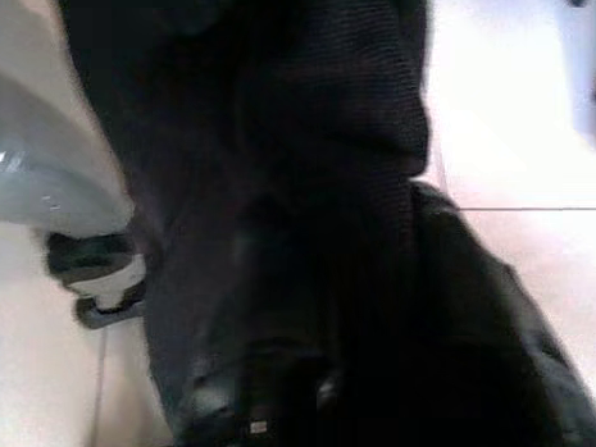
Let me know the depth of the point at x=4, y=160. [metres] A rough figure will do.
0.30 m.

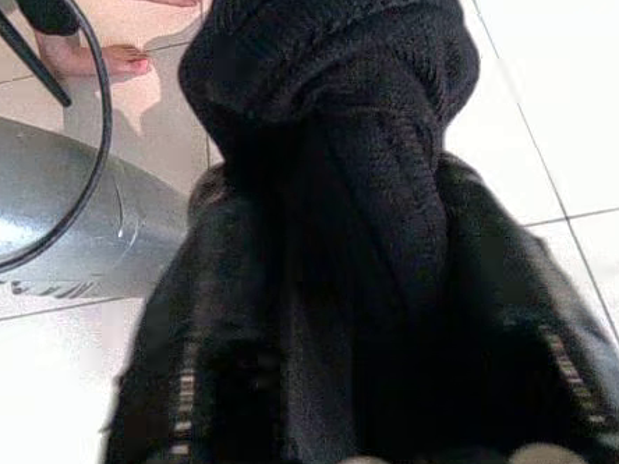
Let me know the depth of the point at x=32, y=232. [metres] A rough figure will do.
0.27 m.

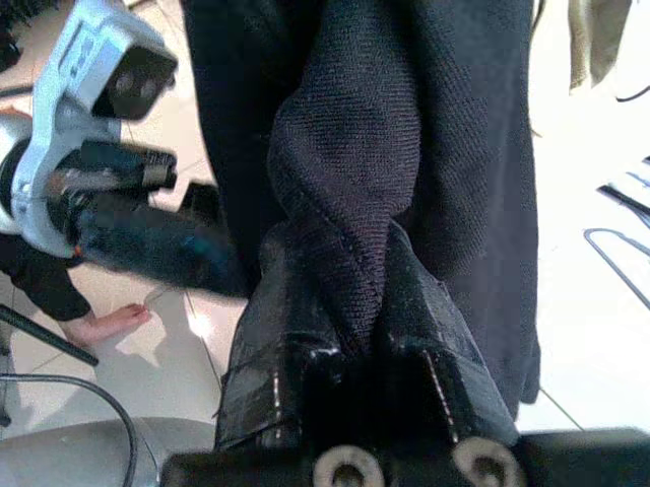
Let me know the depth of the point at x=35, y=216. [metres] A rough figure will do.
0.17 m.

